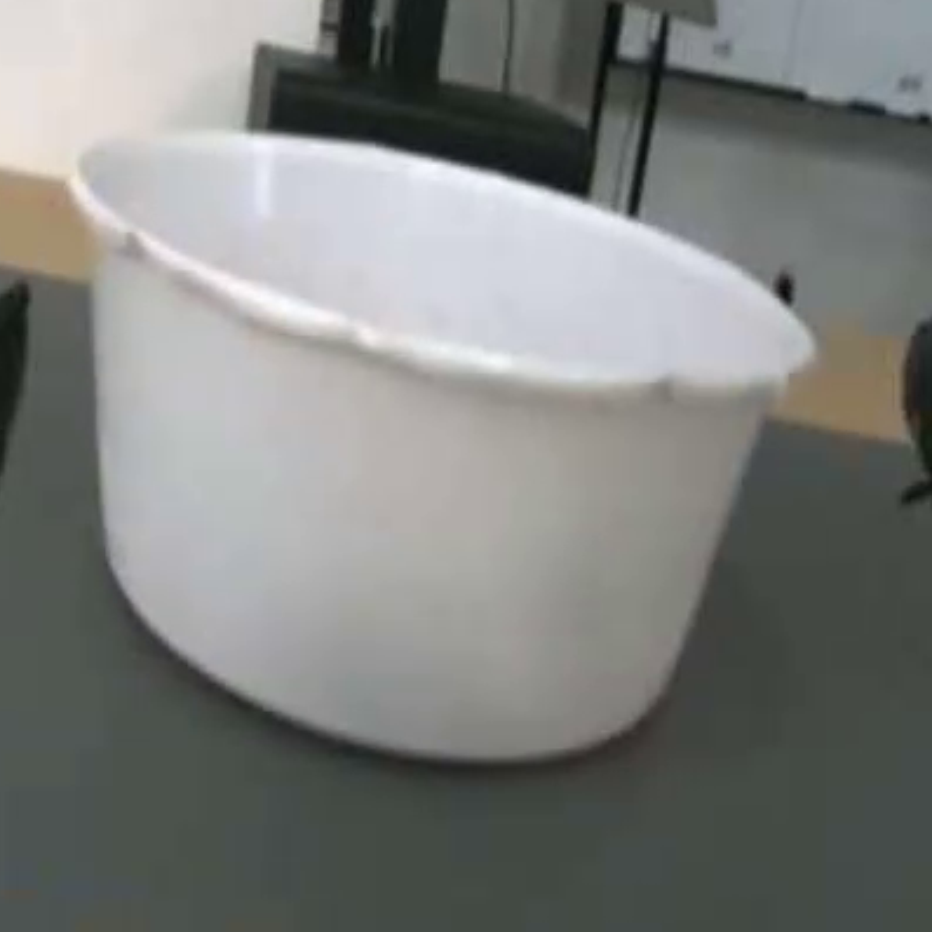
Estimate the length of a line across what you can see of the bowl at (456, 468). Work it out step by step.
Actual size ≈ 17.8 cm
Endpoints: (94, 355), (715, 549)
Apparent size = sqrt((715 - 94)^2 + (549 - 355)^2) = 651 px
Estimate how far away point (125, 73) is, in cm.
77.6
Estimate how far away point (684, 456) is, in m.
0.287
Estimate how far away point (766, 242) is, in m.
3.139
